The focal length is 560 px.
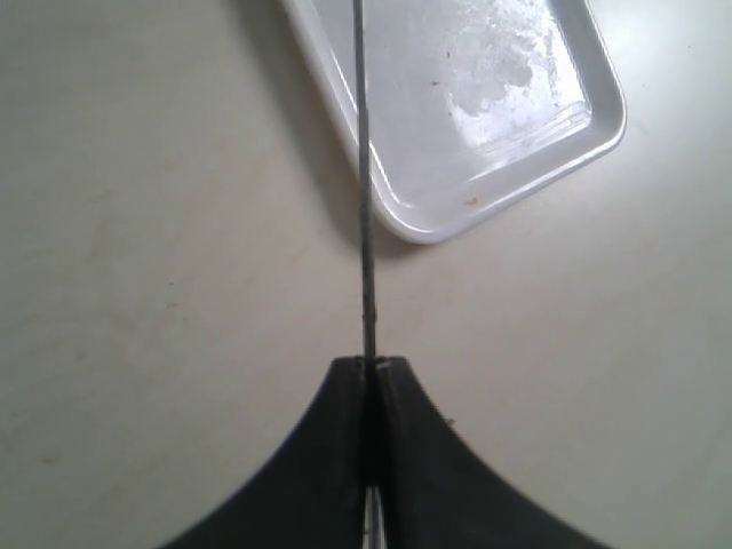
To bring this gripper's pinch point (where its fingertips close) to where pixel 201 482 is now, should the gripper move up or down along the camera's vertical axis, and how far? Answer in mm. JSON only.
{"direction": "down", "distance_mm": 46}

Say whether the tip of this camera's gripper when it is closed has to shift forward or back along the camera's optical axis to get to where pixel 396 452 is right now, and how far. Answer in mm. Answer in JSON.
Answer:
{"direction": "back", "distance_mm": 40}

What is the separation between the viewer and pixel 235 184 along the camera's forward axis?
0.695 ft

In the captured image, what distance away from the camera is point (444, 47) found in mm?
274

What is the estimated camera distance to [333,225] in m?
0.231

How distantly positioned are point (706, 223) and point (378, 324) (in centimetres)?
26.8

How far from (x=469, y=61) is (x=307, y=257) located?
0.136 metres

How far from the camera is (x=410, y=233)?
0.238 m

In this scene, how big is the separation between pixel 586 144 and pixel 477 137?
0.076 meters

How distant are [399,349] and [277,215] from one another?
0.251ft

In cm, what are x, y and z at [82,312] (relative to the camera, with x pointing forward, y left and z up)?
(18.0, 8.9, -2.0)

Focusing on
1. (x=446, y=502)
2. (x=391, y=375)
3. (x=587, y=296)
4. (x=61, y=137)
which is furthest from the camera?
(x=587, y=296)

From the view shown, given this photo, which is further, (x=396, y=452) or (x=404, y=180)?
(x=404, y=180)

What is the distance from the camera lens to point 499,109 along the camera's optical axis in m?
0.288

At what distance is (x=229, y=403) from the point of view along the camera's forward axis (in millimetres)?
198

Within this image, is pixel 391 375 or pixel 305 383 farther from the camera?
pixel 305 383

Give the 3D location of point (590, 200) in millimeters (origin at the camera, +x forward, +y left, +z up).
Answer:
(319, -128, 27)

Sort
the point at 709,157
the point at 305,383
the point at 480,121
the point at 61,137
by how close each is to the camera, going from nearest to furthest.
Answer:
the point at 61,137, the point at 305,383, the point at 480,121, the point at 709,157

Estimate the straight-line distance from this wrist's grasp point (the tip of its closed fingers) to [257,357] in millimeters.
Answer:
96

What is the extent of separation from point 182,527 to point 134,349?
6.0 centimetres

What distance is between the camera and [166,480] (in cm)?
18.4

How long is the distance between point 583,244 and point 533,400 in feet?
0.304

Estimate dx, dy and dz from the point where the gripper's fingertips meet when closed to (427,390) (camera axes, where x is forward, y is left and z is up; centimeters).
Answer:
(12.3, -2.6, -2.9)

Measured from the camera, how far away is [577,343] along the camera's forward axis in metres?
0.296

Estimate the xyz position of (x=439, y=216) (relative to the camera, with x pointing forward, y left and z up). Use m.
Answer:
(0.252, -0.034, 0.014)

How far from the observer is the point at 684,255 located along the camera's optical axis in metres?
0.359
